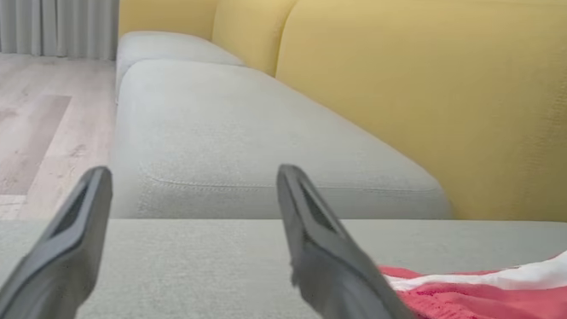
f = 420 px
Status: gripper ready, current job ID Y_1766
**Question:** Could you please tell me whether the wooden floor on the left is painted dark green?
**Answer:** The wooden floor isn't dark green; it is a pale, light brown tone.

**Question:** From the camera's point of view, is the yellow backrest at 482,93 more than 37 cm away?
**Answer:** yes

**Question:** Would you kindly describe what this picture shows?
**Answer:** A gripper's two grey fingers are held over a sofa with grey seats and yellow backrests, with a red and white cloth at the lower right, and a pale wooden floor and grey curtain in the background.

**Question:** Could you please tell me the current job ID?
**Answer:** Y_1766

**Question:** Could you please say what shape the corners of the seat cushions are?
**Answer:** The corners of the seat cushions are rounded.

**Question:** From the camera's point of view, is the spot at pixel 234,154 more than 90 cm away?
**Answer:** no

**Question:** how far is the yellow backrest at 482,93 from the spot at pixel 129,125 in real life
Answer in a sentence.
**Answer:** They're about 66.4 cm apart.

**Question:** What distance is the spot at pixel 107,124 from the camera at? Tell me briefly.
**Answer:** Somewhere near 179.5 cm.

